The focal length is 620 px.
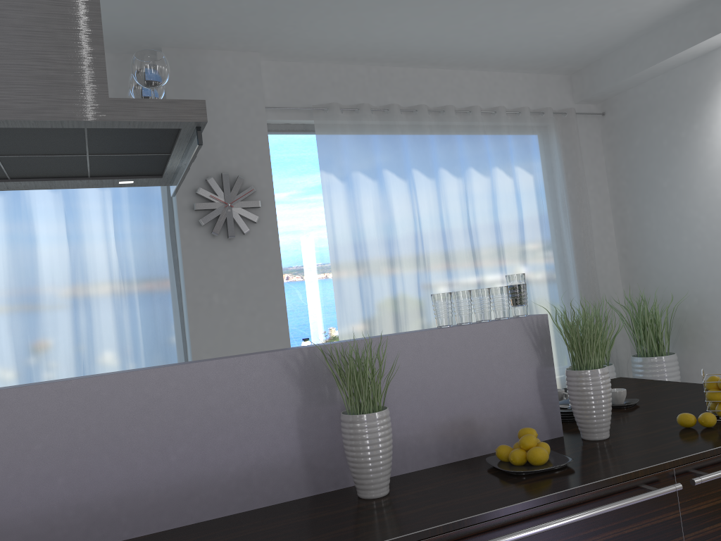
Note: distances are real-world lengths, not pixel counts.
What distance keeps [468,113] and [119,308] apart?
3.55m

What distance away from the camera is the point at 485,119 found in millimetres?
5914

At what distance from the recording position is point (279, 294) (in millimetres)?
4870

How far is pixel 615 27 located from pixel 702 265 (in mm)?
2212

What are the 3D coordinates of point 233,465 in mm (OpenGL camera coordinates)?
(-369, -566, -1814)

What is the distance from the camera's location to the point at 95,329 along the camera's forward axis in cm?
444

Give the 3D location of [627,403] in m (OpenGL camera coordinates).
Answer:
(1.14, -0.57, -2.66)

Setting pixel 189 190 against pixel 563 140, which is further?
pixel 563 140

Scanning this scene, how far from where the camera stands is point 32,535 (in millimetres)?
1605

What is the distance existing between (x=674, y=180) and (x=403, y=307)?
9.12 ft

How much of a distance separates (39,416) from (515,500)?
1269 millimetres

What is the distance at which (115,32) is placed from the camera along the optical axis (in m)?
4.38

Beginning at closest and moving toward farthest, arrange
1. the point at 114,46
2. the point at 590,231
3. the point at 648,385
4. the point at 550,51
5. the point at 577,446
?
1. the point at 577,446
2. the point at 648,385
3. the point at 114,46
4. the point at 550,51
5. the point at 590,231

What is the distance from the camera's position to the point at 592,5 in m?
4.83

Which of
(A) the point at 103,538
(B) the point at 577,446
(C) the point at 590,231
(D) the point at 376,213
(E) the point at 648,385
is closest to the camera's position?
(A) the point at 103,538

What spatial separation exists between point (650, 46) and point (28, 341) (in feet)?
18.2

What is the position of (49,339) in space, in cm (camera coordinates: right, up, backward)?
(-215, -47, -431)

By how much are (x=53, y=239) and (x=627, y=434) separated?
3839mm

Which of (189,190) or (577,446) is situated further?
(189,190)

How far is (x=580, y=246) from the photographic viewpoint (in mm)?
6167

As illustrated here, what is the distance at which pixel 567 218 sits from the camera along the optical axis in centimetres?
609

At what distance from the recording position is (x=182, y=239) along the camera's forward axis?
4.62 meters
